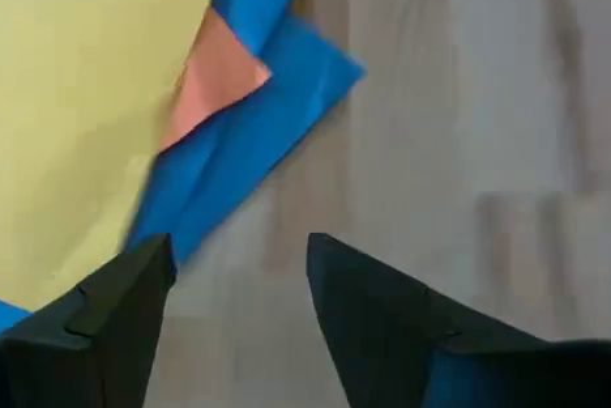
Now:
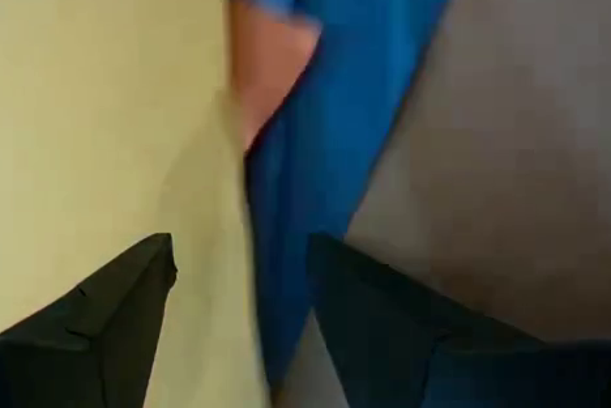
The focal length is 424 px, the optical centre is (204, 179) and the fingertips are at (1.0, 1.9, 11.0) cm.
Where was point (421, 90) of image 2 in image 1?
[307, 146]
